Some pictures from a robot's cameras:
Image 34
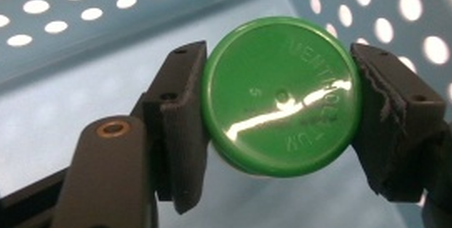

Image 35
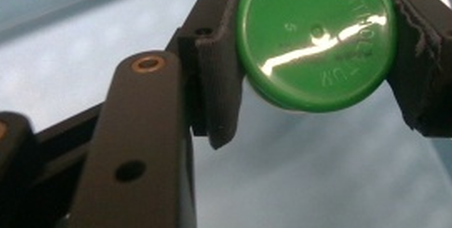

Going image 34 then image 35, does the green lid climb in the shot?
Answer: Yes
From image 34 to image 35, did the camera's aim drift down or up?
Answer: Down
